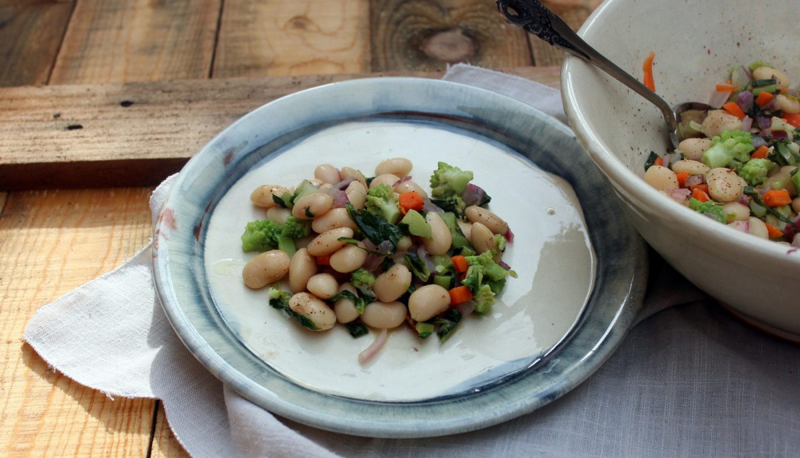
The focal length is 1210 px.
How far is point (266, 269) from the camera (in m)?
0.562
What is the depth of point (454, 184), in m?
0.603
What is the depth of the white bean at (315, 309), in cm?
54.3
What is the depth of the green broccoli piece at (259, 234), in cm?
58.3
